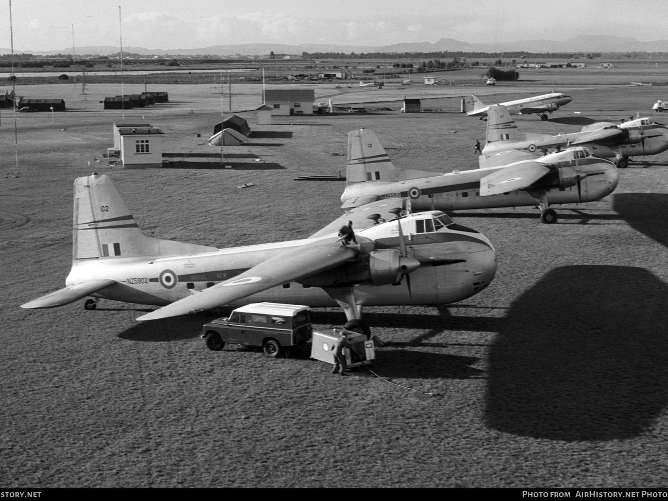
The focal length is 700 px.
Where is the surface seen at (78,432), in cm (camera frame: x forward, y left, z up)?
(1745, 639, -456)

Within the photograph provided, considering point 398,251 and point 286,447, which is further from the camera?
point 398,251

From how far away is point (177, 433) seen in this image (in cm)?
1743

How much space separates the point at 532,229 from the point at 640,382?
20209 mm

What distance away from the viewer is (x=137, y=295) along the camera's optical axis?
1021 inches

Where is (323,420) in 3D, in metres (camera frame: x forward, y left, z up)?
(18.11, 0.27, -4.43)

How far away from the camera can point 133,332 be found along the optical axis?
2460 cm

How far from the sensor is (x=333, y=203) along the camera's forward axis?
46.8 metres

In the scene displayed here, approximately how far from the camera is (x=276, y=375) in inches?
831

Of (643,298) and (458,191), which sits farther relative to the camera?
(458,191)

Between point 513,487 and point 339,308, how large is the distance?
13.2 metres

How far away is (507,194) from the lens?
41251 mm

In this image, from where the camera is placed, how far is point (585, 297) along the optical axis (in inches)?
1081

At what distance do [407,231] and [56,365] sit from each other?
41.2ft

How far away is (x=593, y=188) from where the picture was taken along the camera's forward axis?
4036 centimetres

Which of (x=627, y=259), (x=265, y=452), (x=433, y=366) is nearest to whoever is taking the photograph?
(x=265, y=452)

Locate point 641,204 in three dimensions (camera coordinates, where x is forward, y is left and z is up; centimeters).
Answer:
(4529, -2008, 298)

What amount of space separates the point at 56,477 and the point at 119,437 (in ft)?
6.73

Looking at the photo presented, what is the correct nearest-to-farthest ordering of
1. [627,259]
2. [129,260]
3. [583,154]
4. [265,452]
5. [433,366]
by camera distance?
[265,452] → [433,366] → [129,260] → [627,259] → [583,154]

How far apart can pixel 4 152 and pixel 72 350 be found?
5647cm

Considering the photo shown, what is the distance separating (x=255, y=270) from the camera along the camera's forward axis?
2218cm

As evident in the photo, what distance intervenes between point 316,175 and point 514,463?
44.3m
